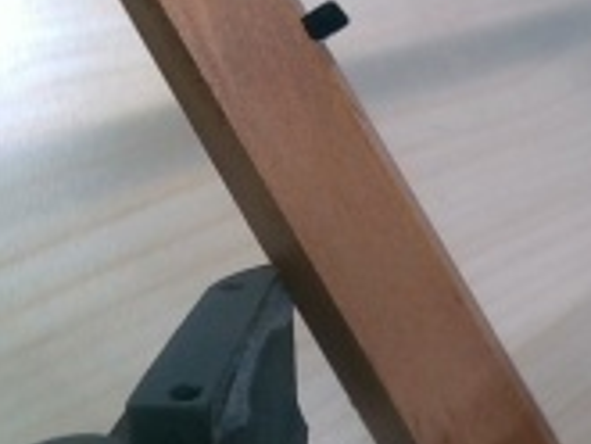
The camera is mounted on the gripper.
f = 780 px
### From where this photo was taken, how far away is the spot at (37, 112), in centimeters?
20.6

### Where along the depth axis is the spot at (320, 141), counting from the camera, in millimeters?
99

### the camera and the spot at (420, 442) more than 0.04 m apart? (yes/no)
yes

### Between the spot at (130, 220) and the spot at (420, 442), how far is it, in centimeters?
11.9

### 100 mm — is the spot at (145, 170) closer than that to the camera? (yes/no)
no

